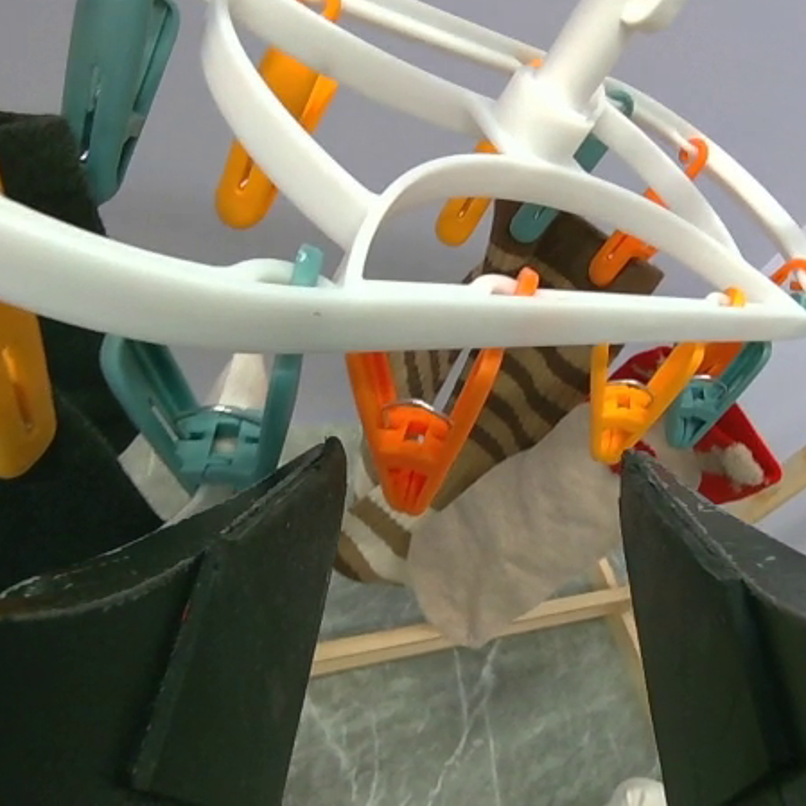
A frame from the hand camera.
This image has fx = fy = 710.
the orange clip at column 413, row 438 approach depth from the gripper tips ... 0.9 centimeters
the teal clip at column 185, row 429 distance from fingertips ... 6.0 centimeters
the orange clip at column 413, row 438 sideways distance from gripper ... 1.6 centimeters left
